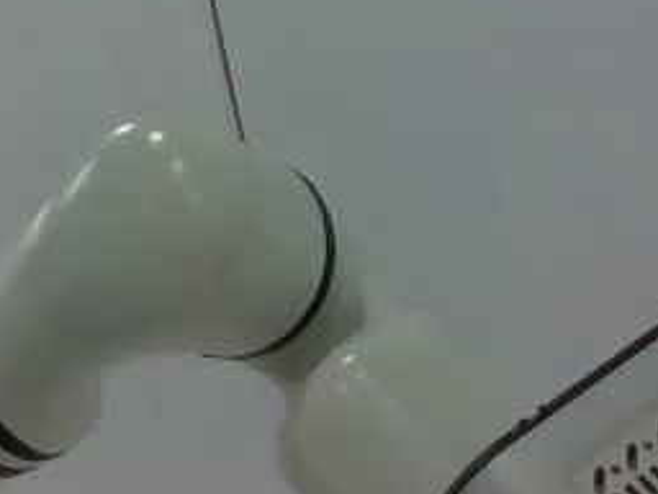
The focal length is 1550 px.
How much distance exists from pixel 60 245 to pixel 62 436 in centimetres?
6.3

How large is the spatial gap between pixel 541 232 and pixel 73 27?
283 millimetres

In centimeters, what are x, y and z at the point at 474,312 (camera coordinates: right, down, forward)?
(7.9, 3.6, 85.8)

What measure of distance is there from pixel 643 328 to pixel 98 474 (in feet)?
1.01

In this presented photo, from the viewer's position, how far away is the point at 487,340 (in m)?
0.86

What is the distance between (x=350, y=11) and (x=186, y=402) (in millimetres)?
236

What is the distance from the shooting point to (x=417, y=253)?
858mm

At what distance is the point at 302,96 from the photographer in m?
0.86

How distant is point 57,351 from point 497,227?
463 mm

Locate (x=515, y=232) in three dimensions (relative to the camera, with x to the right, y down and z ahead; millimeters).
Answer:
(103, -8, 867)

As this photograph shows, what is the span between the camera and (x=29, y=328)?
1.428 ft

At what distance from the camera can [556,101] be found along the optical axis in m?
0.88

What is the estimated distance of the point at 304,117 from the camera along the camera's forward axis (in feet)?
2.82

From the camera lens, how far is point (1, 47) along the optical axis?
84.2 centimetres

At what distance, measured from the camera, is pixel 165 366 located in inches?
32.70

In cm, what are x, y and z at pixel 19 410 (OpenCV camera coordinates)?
(-8.9, 4.7, 44.4)

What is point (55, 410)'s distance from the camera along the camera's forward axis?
44.9cm
